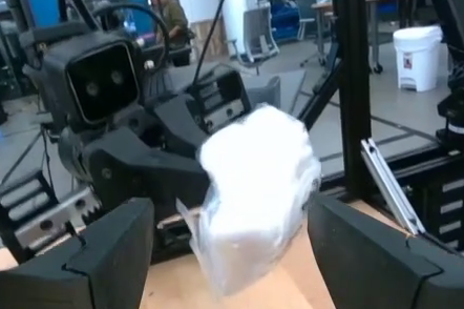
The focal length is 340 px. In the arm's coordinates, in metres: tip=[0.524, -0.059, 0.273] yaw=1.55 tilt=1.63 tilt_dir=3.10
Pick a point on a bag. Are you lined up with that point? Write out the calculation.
Bag: at (258, 192)
Going straight down, the gripper lands at: (236, 236)
Error right in the image ≈ 0.011 m
Error up in the image ≈ 0.011 m
Image right, in the arm's axes = (cos(yaw), sin(yaw)) = (cos(1.55), sin(1.55)) = (0.021, 1.000)
Image up, in the arm's axes = (-sin(yaw), cos(yaw)) = (-1.000, 0.021)
Move = error right × image right + error up × image up = 0.011 × (0.021, 1.000) + 0.011 × (-1.000, 0.021) = (-0.011, 0.011) m
Target = tip + move = (0.524, -0.059) + (-0.011, 0.011) = (0.513, -0.048) m
Length of the move = √((-0.011)² + 0.011²) = 0.016 m
Lined up (within 0.02 m)? 0.016 < 0.02, so yes
